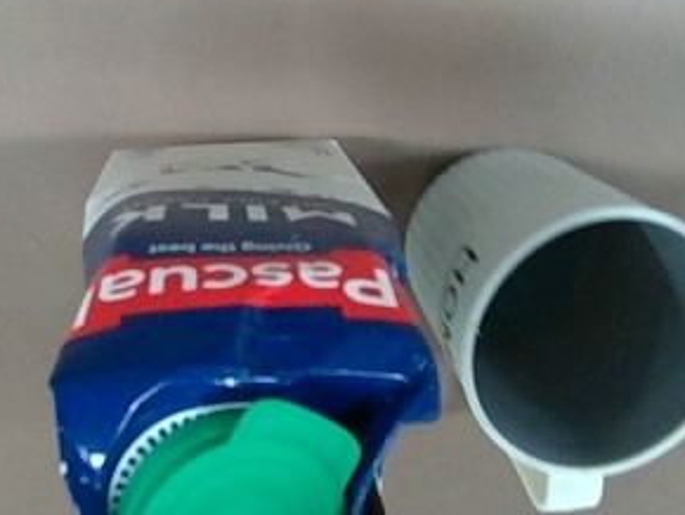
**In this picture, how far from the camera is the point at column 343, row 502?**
Looks like 12.3 cm.

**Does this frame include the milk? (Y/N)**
Y

